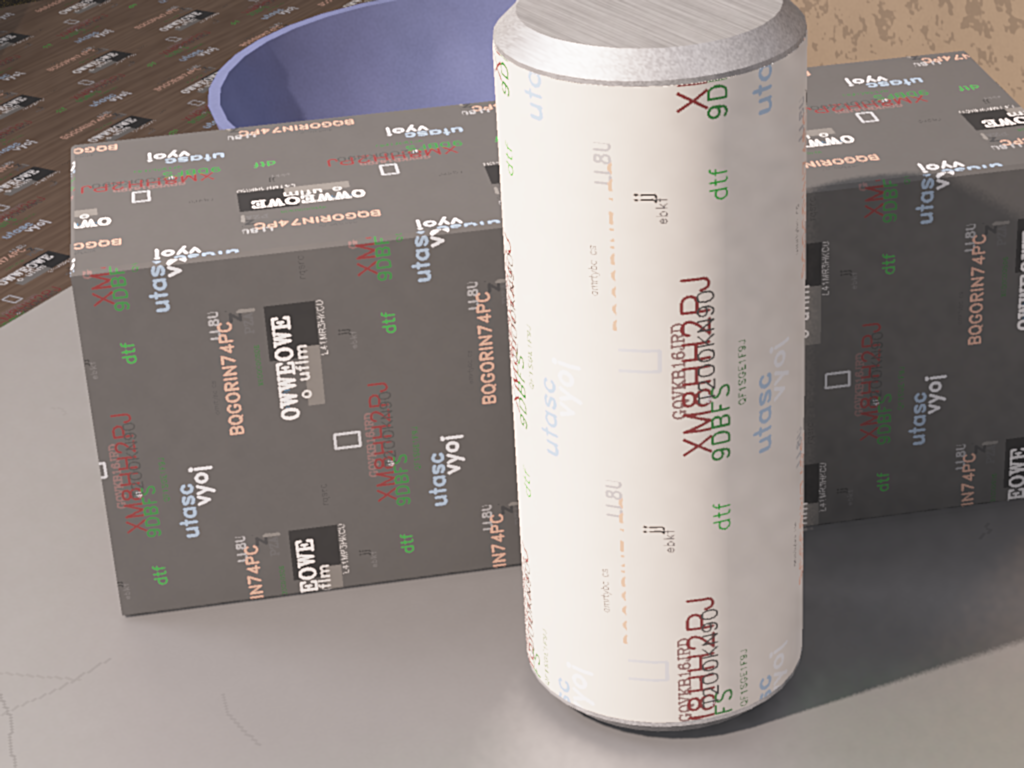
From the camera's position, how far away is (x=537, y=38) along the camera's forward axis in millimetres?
385

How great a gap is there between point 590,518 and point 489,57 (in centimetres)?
29.0

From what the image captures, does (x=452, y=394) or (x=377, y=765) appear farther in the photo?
(x=452, y=394)

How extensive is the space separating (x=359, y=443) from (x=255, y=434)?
0.021 m

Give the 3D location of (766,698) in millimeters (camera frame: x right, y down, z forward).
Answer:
(48, 59, 438)

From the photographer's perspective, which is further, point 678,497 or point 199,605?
point 199,605

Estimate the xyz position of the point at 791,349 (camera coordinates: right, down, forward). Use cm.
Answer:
(4.9, -0.6, 41.1)

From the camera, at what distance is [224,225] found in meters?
0.461

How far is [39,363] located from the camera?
58.7 centimetres

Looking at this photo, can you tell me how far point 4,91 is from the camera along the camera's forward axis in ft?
8.705

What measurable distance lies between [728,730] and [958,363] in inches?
3.92

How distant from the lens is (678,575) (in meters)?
0.417

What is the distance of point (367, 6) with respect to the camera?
0.670 metres

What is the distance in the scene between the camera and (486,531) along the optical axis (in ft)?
1.595

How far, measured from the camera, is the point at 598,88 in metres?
0.376

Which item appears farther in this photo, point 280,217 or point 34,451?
point 34,451

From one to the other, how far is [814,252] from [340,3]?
96.70 inches
